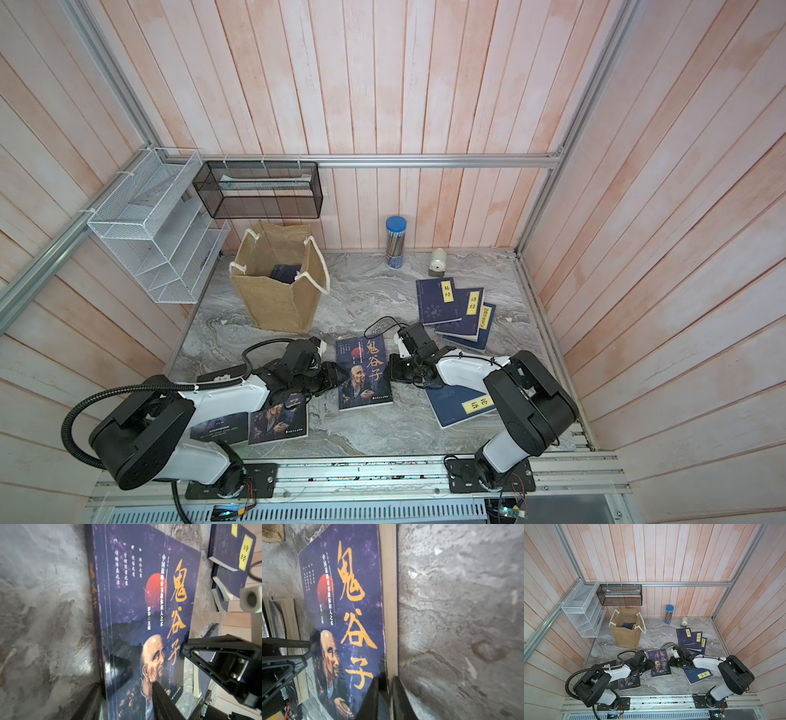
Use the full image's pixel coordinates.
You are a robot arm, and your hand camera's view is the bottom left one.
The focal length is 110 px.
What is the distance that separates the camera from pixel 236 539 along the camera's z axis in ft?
0.955

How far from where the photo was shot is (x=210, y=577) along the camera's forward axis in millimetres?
275

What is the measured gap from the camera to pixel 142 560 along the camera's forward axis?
0.314 feet

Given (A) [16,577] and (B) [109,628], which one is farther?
(B) [109,628]

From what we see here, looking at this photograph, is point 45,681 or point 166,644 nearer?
point 45,681

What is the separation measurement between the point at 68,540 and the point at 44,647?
6.3 centimetres

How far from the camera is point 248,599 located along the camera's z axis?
0.151 meters

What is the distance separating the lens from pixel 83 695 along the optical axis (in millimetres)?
85

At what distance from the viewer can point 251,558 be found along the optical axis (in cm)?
32.8

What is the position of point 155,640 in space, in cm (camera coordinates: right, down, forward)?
(2.7, 2.0, 12.4)

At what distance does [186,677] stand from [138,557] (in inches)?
9.72

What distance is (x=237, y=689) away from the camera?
5.55 inches

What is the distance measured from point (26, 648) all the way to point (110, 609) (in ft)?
0.177

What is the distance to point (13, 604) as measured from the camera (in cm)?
5.4

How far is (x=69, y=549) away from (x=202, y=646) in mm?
190

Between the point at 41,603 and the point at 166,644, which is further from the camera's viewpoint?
the point at 166,644

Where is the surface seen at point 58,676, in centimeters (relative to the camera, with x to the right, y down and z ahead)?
(-4.8, 3.4, 7.1)
